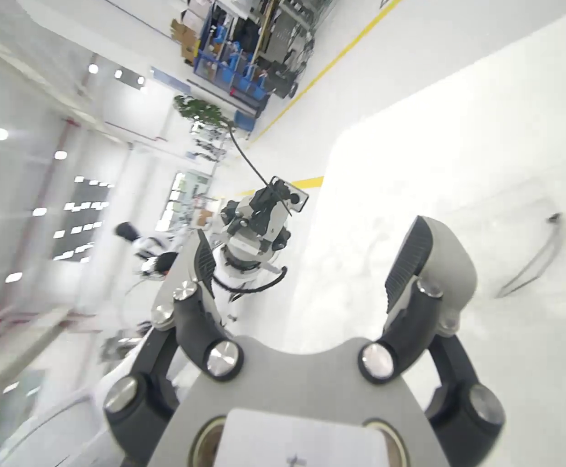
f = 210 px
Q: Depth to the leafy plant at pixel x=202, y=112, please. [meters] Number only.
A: 5.12
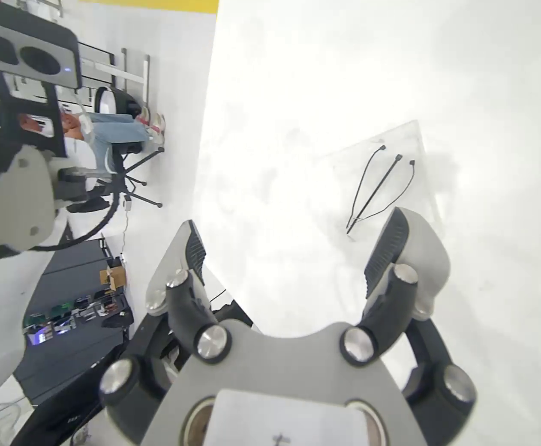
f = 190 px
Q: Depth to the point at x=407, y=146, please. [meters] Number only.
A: 0.16
